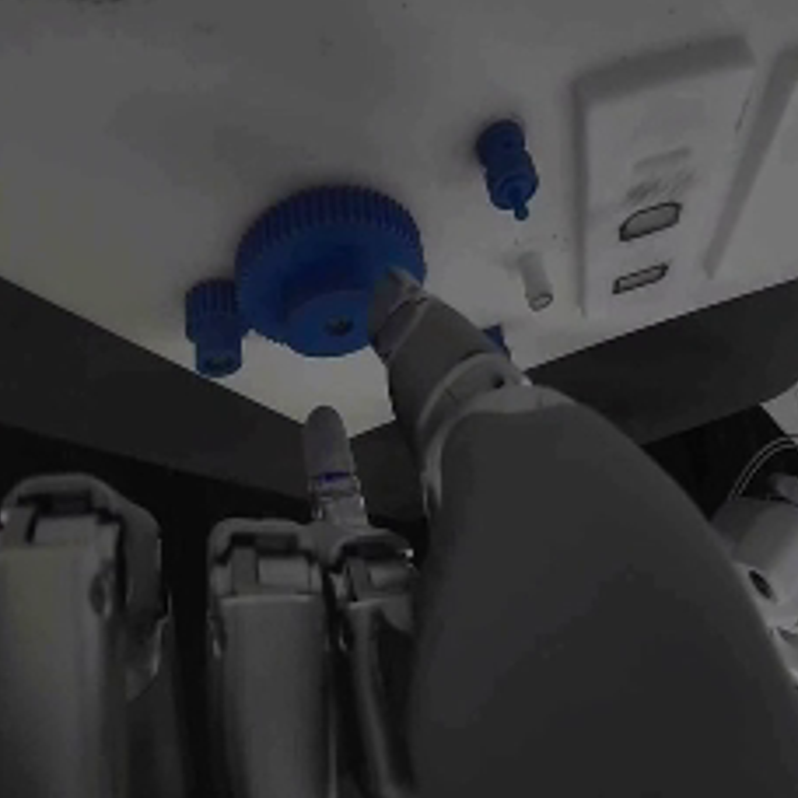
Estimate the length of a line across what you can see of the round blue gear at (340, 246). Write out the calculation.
True span: about 5.0 cm
Opposite edges: (267, 334), (382, 197)
Span in pixels = sqrt((382 - 267)^2 + (334 - 197)^2) = 179 px
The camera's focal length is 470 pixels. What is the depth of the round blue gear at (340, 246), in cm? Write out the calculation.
Distance = focal length * true span / span in pixels = 470 * 5.0 / 179 = 13.1 cm
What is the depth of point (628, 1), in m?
0.083
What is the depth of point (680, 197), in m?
0.142
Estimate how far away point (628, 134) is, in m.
0.113
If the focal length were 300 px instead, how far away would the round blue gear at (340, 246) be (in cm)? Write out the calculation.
Distance = focal length * true span / span in pixels = 300 * 5.0 / 179 = 8.4 cm
